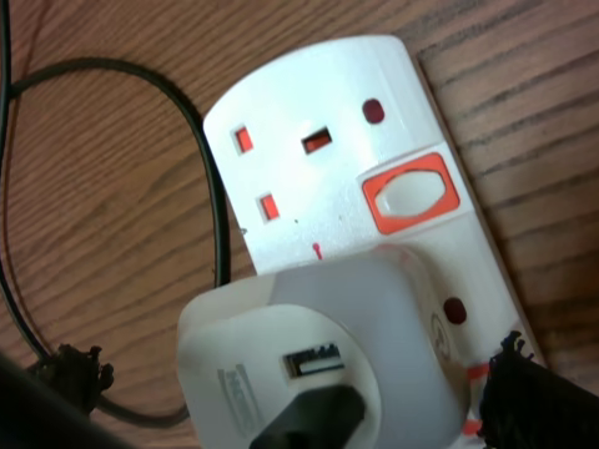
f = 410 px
- What distance is the spot at column 504, row 402 from the camera at?
- Close to 8.9 cm.
- Is the camera more than 4 cm away from the spot at column 356, row 116? (Y/N)
- Y
- Find the depth of the spot at column 434, row 177.
- The depth is 10.4 cm.
- 10 cm: is the spot at column 71, row 232 farther than that from the camera? (Y/N)
- Y
- Which is closer: the spot at column 207, row 86, the spot at column 514, row 122?
- The spot at column 514, row 122.
- Find the depth of the spot at column 275, row 62.
- It's about 11.6 cm away.
